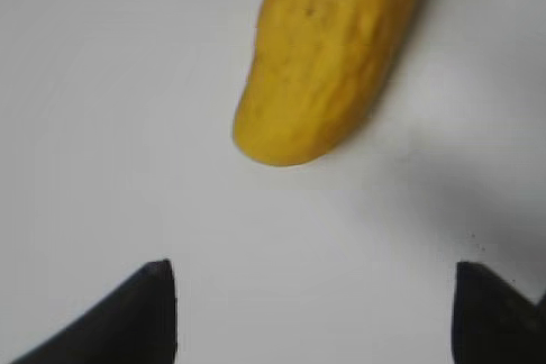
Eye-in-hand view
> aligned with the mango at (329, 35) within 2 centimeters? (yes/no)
no
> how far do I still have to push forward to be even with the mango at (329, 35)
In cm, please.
About 13.4 centimeters, forward only.
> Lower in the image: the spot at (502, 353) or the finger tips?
The spot at (502, 353) is lower in the image.
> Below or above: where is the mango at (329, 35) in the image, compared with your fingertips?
In the image, the mango at (329, 35) is above the fingertips.
